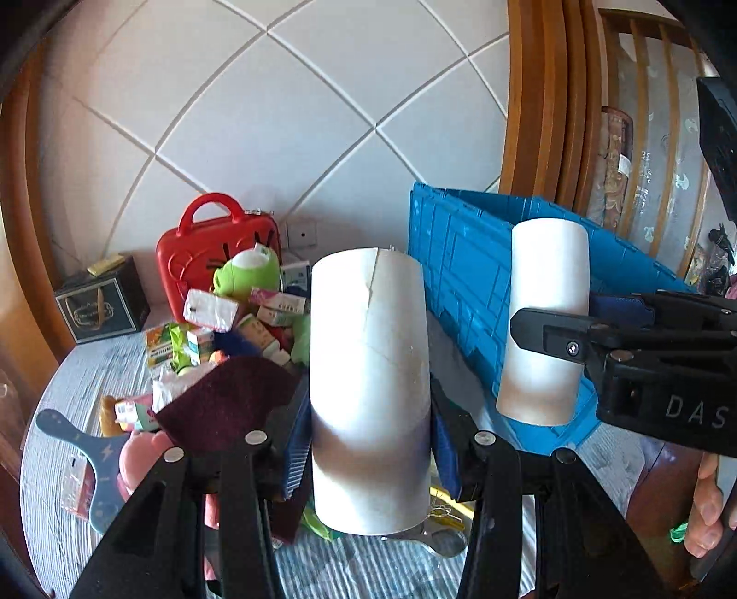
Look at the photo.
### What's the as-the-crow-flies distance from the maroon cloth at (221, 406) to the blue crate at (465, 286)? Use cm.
about 42.0 cm

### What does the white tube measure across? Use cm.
about 4.6 cm

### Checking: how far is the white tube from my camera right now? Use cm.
about 9.6 cm

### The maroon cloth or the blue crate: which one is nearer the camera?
the maroon cloth

